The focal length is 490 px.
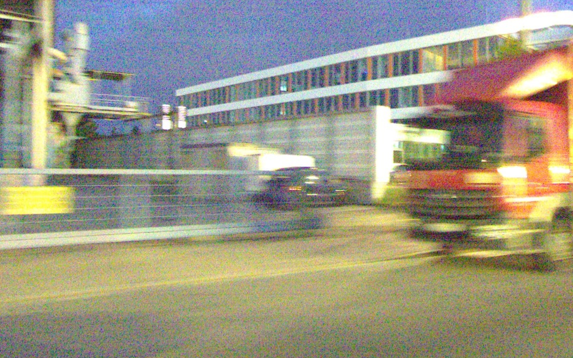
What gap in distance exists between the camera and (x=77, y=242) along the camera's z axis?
8.72 metres

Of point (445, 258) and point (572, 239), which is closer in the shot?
point (572, 239)

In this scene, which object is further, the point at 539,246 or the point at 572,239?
the point at 572,239

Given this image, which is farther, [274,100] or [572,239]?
[274,100]

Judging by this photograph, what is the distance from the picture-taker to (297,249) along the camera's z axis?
30.9ft

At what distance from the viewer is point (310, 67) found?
65529 millimetres

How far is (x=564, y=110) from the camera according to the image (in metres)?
8.00

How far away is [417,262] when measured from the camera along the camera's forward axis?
334 inches

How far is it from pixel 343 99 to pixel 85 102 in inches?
1420

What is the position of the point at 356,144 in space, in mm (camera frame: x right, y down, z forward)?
(3080, -1470, 21286)

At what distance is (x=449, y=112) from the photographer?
8181 millimetres

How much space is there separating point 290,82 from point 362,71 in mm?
12584

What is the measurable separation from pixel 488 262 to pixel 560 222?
1.39 m

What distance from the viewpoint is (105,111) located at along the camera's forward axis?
33205mm

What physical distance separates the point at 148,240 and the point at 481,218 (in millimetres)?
6496

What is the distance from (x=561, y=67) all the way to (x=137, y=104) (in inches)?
1188

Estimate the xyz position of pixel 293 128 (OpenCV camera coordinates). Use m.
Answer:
(0.34, -2.44, 24.39)

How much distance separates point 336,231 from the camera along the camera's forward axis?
12.0 m

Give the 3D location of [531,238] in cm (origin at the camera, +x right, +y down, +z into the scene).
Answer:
(374, 86, 744)

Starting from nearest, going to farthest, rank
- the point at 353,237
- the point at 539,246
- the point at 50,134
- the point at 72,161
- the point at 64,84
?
the point at 539,246
the point at 353,237
the point at 50,134
the point at 64,84
the point at 72,161

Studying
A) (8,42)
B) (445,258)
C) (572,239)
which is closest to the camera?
(572,239)

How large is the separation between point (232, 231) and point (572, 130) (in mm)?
6538

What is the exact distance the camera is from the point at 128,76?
33.8 meters
